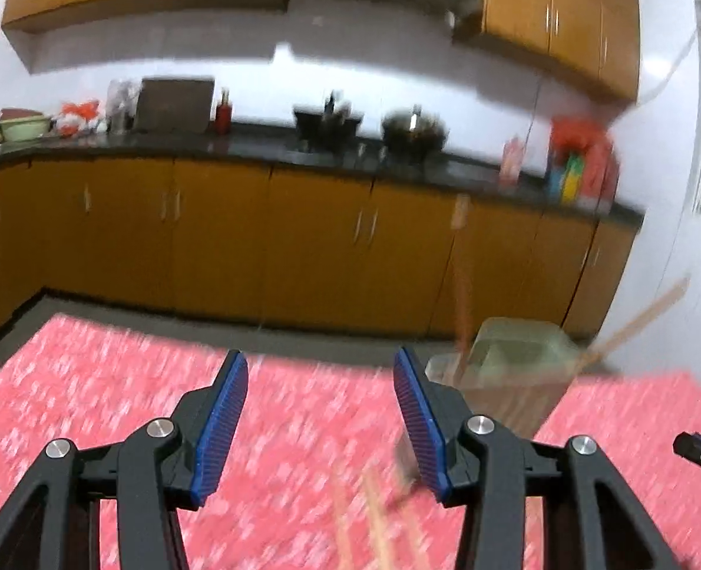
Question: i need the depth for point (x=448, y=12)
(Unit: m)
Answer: 1.422 m

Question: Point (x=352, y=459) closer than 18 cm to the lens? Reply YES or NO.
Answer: NO

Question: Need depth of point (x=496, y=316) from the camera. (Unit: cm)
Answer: 166.1 cm

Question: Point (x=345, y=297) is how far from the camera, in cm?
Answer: 151.9 cm

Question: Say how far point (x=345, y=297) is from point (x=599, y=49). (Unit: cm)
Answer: 191.5 cm

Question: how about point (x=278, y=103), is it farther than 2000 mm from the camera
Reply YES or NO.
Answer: NO

